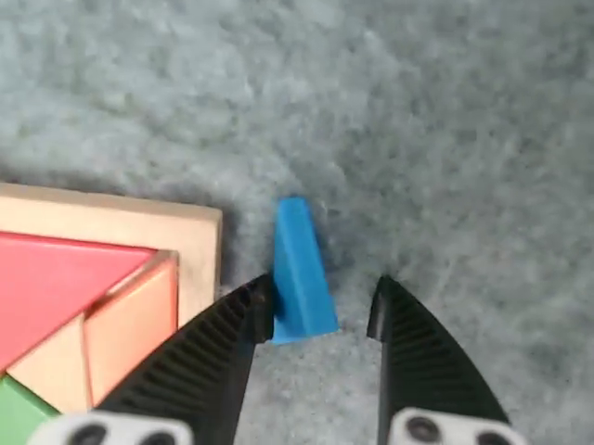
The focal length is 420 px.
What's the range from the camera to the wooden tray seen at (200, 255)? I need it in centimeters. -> around 10.7 cm
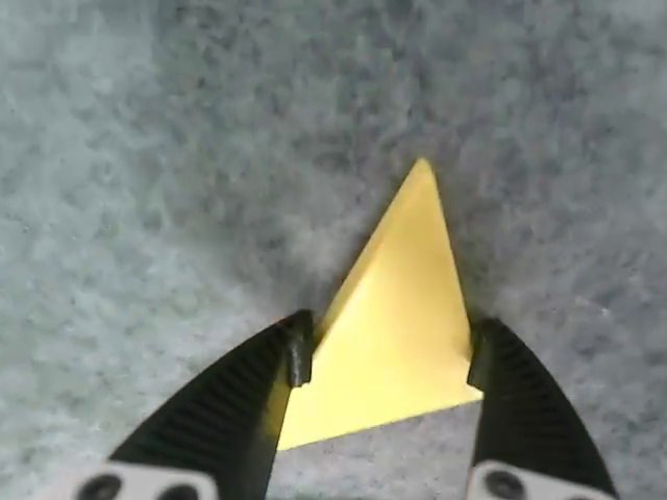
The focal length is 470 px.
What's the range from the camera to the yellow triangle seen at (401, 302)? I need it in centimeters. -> around 10.7 cm
